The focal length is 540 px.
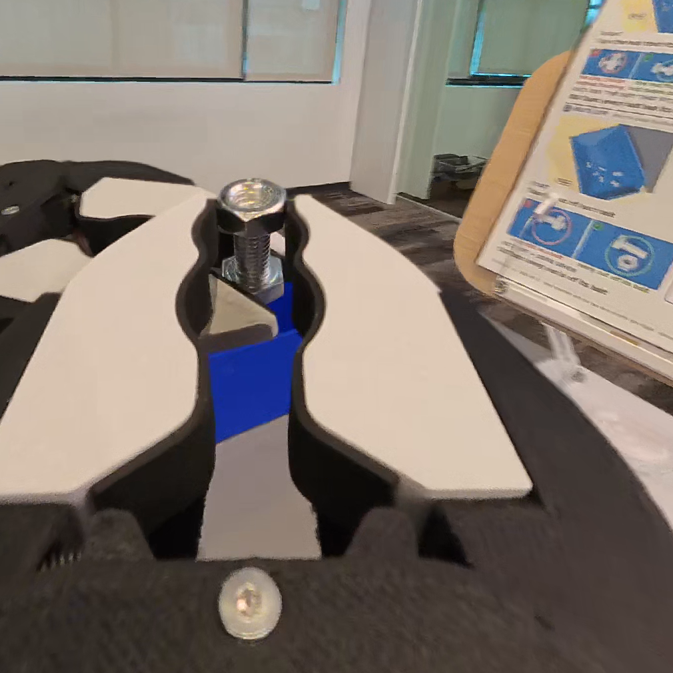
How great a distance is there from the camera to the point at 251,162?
128.96 inches

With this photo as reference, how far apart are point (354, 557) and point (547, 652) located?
0.02 meters

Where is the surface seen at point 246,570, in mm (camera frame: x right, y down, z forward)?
(-10, 22, 58)

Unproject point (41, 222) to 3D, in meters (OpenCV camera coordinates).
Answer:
(-0.106, -0.042, 0.175)

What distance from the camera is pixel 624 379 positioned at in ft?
6.91

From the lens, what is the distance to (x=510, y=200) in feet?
1.69

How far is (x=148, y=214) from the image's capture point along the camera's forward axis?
0.16 meters

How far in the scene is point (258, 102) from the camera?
309.9 centimetres

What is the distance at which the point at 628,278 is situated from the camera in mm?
452

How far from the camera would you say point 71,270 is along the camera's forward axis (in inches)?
5.69

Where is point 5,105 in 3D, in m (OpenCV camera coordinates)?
(-1.623, -1.134, 2.245)

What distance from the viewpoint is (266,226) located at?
0.13 metres

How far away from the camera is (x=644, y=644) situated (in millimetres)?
63
